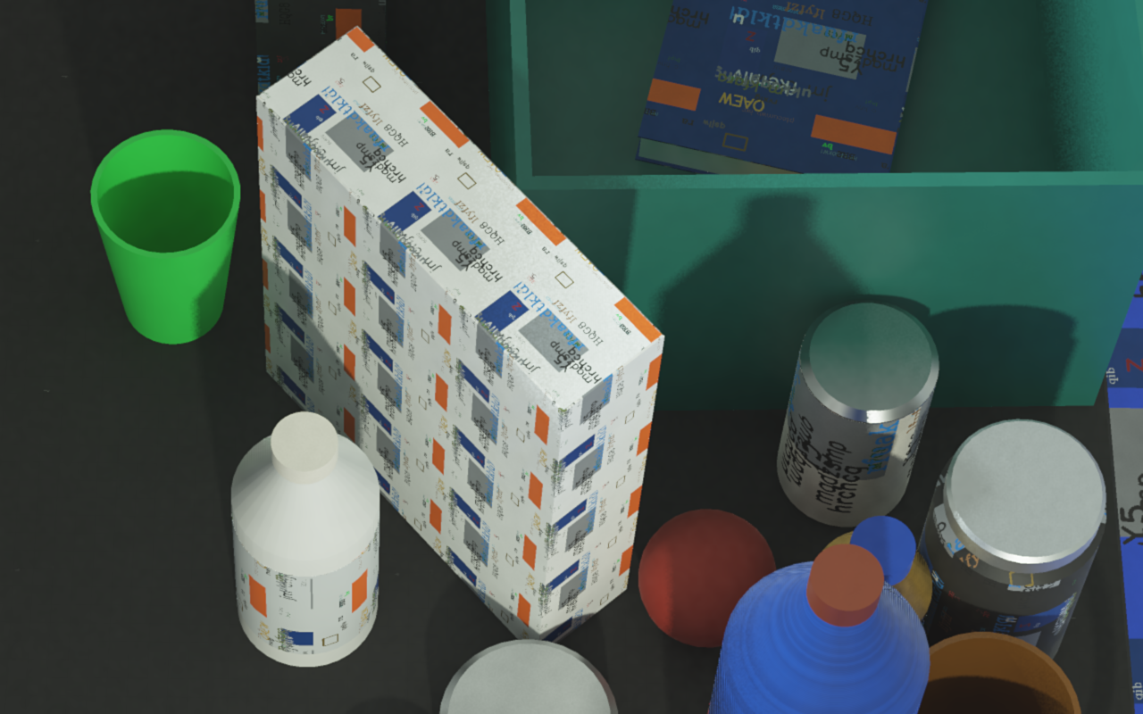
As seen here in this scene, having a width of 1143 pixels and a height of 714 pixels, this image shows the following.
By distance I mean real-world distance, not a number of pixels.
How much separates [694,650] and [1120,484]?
101.0 centimetres

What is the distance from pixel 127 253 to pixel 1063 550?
0.468 meters

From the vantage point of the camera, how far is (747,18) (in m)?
2.072

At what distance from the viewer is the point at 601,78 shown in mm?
2077

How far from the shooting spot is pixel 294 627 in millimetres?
1875

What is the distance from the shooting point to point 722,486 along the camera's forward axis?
1.972 metres

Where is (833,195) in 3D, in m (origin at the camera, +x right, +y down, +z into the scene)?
(0.119, -0.074, 1.807)

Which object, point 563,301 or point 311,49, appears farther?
point 311,49

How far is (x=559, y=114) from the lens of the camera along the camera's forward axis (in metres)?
2.066

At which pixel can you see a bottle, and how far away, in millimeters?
(305, 543), 1804 millimeters

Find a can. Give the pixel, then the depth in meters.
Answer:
(856,411), 1.859 meters

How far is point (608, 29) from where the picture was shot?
6.864 feet

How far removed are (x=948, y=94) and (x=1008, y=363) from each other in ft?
0.619

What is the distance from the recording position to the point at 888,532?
181.3cm

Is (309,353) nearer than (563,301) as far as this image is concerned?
No

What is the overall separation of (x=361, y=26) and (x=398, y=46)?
13.3 centimetres

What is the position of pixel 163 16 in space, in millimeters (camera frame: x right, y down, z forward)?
(-214, -179, 2085)

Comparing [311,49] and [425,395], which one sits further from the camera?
[311,49]

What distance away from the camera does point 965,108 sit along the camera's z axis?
6.825 ft
